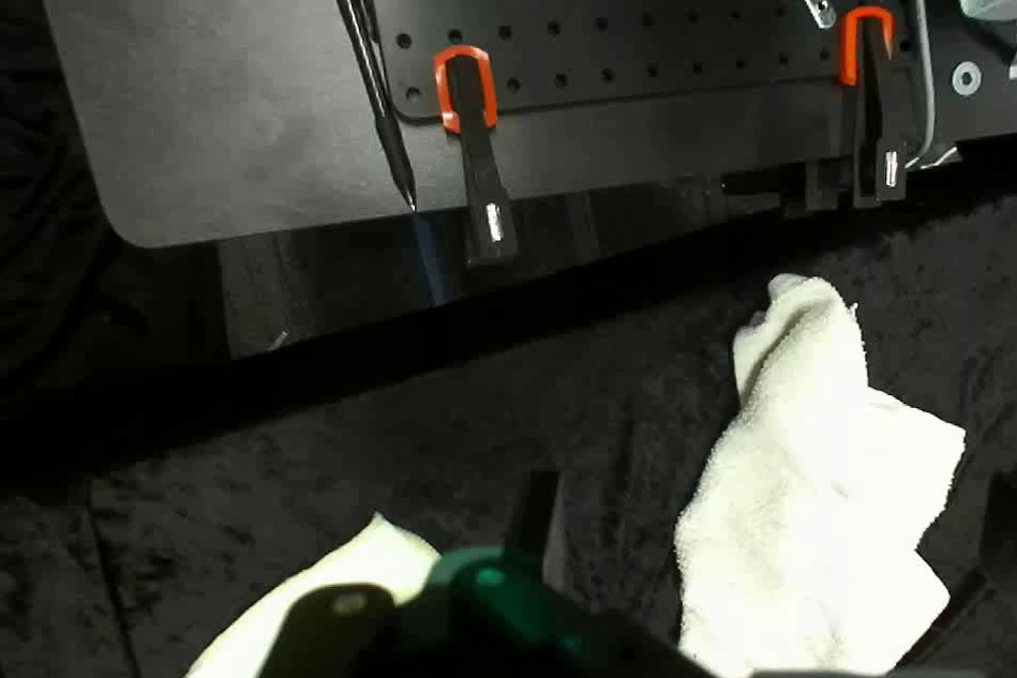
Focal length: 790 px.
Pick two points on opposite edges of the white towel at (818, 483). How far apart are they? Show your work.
Real size ≈ 16.6 cm
Opposite edges: (703, 471), (946, 497)
Apparent size = √((946 - 703)² + (497 - 471)²) = 244 px
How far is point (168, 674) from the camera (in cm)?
44.6
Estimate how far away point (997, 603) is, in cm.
56.7
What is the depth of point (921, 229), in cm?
49.1
